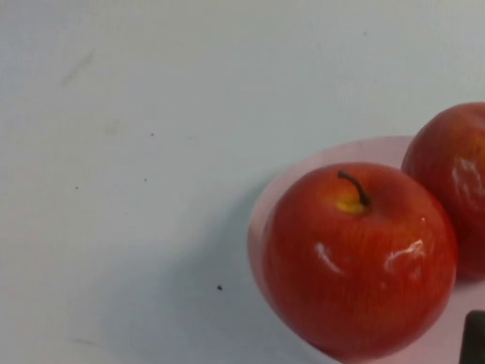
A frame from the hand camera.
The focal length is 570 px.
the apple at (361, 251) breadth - 7.7 cm.
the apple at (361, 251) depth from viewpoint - 20.1 cm.
